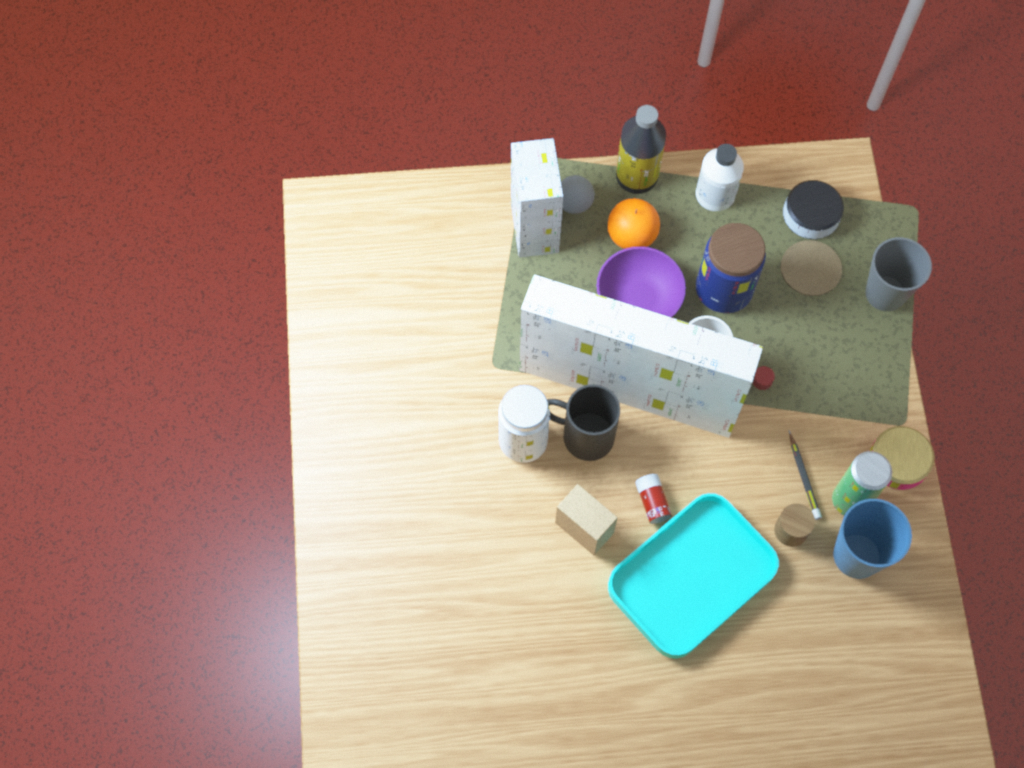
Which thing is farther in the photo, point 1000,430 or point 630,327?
point 1000,430

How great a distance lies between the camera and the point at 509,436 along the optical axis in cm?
201.9

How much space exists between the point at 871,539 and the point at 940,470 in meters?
0.974

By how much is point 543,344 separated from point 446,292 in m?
0.227

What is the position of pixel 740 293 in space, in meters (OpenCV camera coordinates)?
(0.323, -0.128, 2.126)

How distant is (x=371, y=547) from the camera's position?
6.753 feet

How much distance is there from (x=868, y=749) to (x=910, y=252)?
69.7 cm

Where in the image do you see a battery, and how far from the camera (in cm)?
(653, 499), 205.3 cm

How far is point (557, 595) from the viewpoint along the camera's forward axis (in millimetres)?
2035

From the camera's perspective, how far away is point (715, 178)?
2176 millimetres

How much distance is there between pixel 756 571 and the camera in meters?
2.047

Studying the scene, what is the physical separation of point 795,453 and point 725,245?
0.306 m

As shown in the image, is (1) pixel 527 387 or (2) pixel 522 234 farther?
(2) pixel 522 234

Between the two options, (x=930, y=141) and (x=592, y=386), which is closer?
(x=592, y=386)

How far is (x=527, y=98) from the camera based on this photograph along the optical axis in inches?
129.05

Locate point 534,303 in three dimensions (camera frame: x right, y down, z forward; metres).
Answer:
(0.029, -0.105, 1.961)

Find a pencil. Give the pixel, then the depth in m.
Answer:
(804, 478), 2.089 m

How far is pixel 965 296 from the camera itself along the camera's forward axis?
10.198 feet

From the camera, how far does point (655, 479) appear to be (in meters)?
2.065
